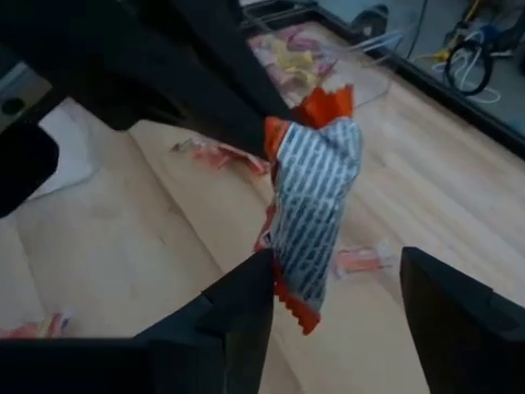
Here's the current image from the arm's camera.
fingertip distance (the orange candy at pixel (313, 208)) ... 26 mm
